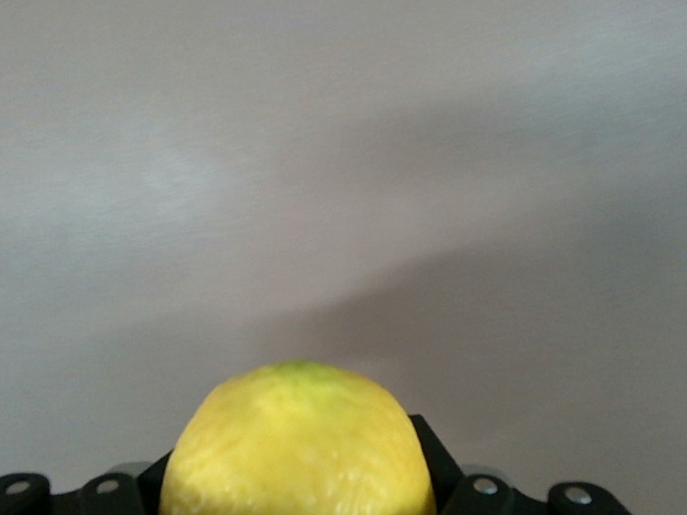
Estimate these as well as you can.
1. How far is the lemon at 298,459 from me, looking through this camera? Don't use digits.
Four inches.
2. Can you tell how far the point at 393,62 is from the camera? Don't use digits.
Eight inches.
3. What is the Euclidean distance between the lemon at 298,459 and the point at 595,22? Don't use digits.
Eight inches.
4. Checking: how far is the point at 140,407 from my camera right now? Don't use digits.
Nine inches.
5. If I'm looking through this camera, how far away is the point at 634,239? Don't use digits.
Nine inches.
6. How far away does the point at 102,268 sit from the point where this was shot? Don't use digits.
Nine inches.
